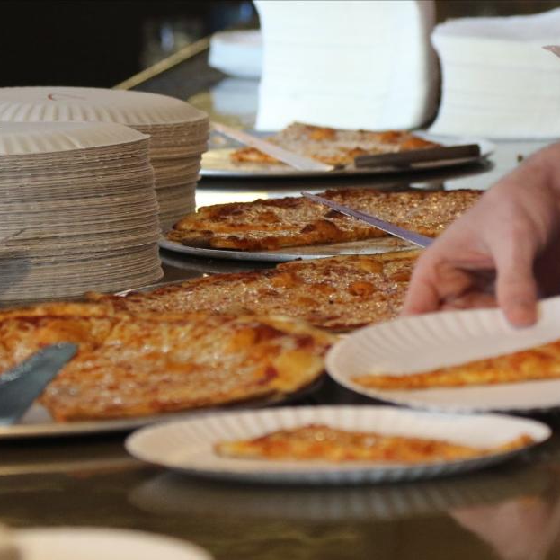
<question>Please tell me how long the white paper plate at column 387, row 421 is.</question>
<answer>0.23 meters</answer>
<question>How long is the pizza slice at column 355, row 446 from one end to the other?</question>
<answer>0.17 meters</answer>
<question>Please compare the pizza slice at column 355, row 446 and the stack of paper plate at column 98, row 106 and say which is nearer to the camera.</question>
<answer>the pizza slice</answer>
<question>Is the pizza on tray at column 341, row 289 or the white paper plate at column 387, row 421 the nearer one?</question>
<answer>the white paper plate</answer>
